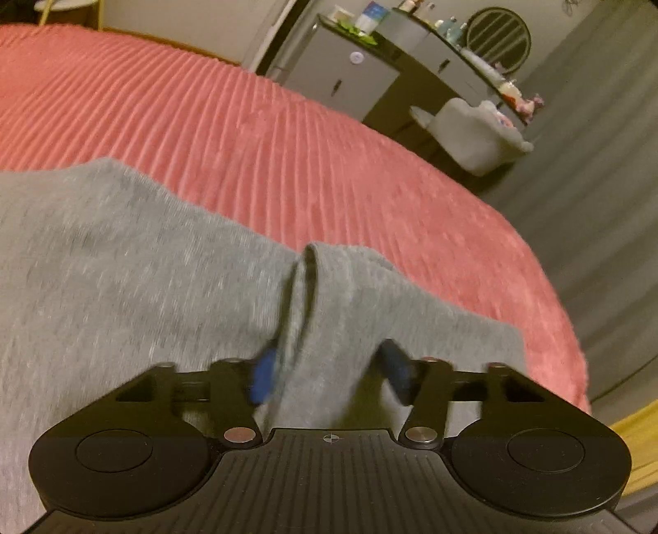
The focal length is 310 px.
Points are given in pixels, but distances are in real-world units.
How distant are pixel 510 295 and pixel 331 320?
371 millimetres

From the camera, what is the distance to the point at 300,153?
28.6cm

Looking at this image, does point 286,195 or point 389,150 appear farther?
point 389,150

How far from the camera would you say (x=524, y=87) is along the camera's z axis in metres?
1.377

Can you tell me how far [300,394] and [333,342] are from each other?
0.092ft

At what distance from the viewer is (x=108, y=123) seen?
6.77 inches

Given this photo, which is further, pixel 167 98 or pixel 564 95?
pixel 564 95

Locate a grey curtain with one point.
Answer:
[596,185]

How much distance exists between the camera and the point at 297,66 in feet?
3.434

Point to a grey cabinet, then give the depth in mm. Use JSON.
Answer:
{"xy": [341, 78], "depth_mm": 1109}

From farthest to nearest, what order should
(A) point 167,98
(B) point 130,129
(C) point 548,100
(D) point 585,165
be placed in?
1. (C) point 548,100
2. (D) point 585,165
3. (A) point 167,98
4. (B) point 130,129

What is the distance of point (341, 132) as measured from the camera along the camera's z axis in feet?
1.209

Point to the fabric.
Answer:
(304, 288)

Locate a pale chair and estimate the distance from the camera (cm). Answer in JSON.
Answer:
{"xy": [473, 132], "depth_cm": 111.0}

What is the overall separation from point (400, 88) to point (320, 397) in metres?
1.446

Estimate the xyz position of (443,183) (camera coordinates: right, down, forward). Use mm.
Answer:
(185, -153, 481)

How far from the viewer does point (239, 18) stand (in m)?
1.132

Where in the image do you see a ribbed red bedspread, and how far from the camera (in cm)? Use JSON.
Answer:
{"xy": [247, 123], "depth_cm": 26.4}

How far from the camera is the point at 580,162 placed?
39.69 inches

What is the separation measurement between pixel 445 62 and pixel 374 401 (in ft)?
4.661

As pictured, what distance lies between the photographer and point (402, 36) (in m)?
1.005

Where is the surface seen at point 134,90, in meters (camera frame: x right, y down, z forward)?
(-0.187, -0.172, 0.204)
